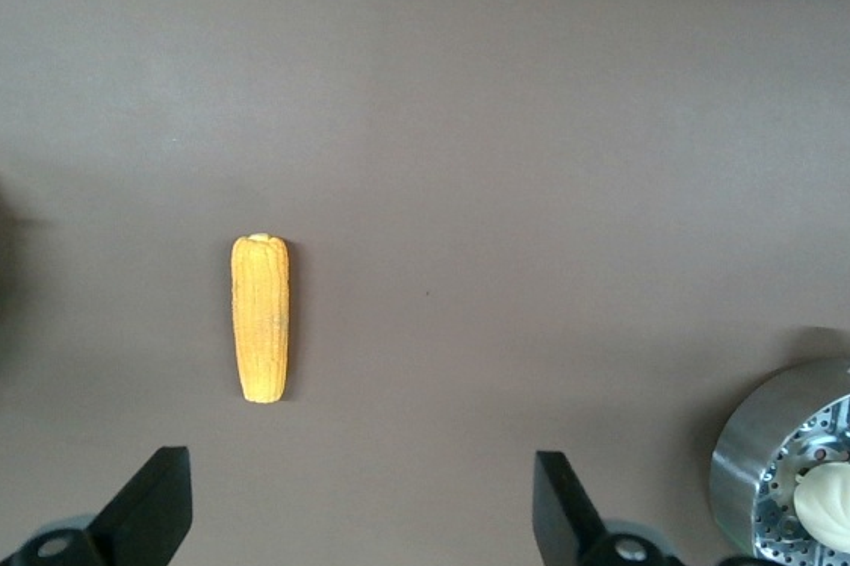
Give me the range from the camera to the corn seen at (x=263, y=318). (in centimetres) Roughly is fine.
53
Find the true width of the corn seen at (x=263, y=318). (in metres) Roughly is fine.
0.05
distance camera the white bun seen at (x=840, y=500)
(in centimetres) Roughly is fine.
51
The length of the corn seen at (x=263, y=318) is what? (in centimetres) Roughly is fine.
16
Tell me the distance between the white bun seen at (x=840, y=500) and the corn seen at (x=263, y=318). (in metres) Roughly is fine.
0.54
